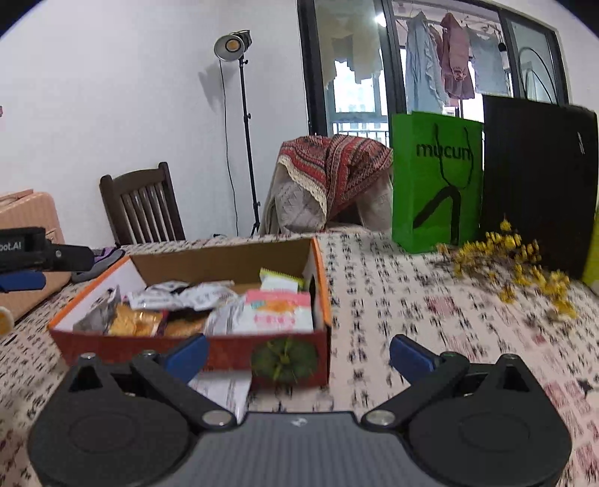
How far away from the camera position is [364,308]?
1.167 feet

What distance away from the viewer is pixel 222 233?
1803 millimetres

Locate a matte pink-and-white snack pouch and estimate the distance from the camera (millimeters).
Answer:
(278, 311), 266 millimeters

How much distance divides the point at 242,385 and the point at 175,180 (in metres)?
1.280

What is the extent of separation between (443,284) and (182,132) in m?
1.422

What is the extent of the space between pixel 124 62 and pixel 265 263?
3.598ft

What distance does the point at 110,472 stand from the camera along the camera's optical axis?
0.103 feet

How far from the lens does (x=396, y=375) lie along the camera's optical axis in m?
0.245

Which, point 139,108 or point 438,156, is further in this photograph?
point 139,108

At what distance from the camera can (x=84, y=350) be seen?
22.7 cm

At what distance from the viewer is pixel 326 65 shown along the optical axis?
1.767 meters

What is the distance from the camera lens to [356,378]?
249 mm

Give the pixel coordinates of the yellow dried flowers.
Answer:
(517, 259)

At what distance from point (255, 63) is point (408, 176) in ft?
5.160

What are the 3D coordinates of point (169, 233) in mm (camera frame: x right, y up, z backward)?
(-586, 164, -1149)

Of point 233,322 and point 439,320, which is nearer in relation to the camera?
point 233,322

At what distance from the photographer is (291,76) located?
5.045 feet

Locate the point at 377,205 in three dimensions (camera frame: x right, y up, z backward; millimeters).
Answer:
(333, 277, -1140)

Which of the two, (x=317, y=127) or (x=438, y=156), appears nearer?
(x=438, y=156)
